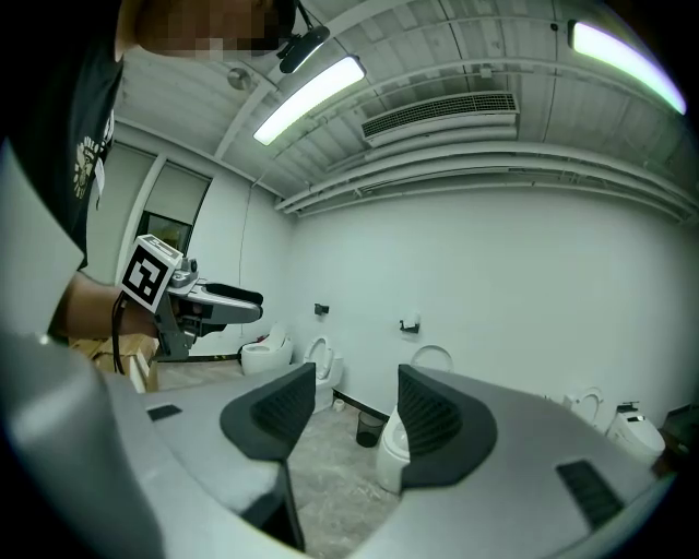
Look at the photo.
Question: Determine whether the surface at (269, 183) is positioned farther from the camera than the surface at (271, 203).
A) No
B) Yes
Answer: A

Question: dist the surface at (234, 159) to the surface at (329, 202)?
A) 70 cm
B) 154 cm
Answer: B

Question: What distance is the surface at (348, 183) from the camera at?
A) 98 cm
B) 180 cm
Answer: B

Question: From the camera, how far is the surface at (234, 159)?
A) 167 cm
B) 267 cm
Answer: A

